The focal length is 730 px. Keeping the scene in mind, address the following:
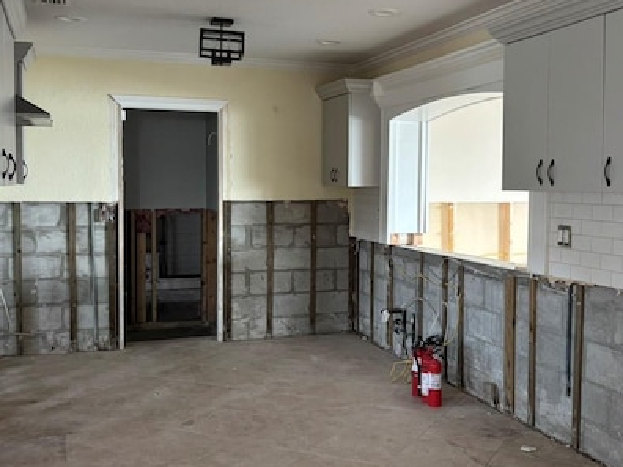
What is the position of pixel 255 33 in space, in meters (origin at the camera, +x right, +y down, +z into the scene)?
(-0.42, -1.52, 5.57)

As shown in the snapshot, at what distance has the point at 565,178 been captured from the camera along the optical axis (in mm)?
3641

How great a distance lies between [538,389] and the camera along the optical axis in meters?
4.51

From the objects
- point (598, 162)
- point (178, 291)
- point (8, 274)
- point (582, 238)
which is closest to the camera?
point (598, 162)

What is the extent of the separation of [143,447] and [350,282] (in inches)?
133

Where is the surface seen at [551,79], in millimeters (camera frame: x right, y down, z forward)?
(1235, -793, 3710)

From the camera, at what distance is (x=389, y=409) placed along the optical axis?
5025 mm

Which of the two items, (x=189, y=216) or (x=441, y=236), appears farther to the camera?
(x=189, y=216)

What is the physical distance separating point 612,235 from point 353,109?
3056 mm

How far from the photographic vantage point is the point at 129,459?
4.18 m

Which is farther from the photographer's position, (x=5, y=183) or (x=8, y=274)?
(x=8, y=274)

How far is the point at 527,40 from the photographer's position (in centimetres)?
388

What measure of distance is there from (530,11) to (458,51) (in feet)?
4.23

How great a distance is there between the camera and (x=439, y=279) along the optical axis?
5686 mm

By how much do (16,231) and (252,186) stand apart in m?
2.12

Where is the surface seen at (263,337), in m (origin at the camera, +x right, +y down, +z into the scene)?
(-0.46, 1.01, 7.18)

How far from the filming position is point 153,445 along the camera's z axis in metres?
4.40

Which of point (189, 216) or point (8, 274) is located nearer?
point (8, 274)

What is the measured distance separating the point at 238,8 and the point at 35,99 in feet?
8.22

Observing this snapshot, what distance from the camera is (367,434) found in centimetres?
454

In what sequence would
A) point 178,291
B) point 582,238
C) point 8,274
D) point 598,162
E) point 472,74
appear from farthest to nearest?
point 178,291, point 8,274, point 472,74, point 582,238, point 598,162

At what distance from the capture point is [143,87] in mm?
6638

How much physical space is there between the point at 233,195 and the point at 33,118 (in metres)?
2.98
